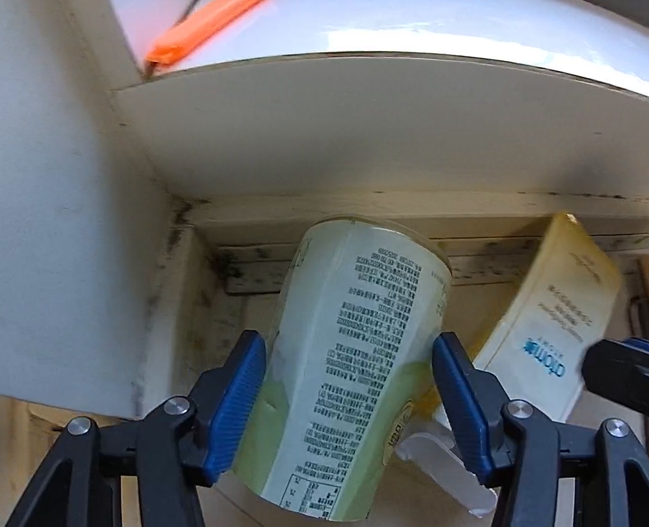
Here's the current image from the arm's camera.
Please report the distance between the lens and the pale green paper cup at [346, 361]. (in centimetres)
9.2 cm
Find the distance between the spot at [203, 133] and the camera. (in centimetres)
11.3 cm
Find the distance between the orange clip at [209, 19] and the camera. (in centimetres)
9.1 cm
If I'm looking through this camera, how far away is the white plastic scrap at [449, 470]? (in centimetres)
9.6 cm
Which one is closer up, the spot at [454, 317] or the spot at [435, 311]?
the spot at [435, 311]
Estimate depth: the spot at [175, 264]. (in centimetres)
13.8 cm
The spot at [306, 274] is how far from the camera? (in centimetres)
10.3 cm
